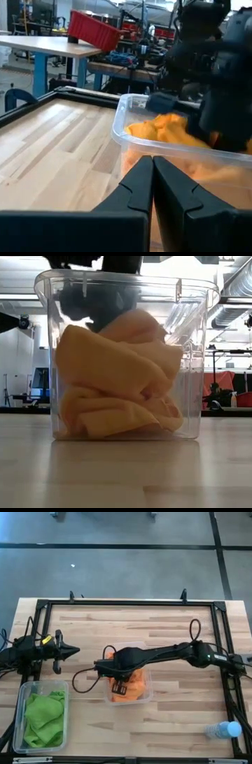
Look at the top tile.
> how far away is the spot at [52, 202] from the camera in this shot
33 centimeters.
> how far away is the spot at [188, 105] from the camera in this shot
27 centimeters.
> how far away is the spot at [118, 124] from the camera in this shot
24 centimeters.
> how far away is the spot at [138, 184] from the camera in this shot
7 centimeters.
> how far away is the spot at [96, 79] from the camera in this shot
189 centimeters.
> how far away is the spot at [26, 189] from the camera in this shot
35 centimeters.
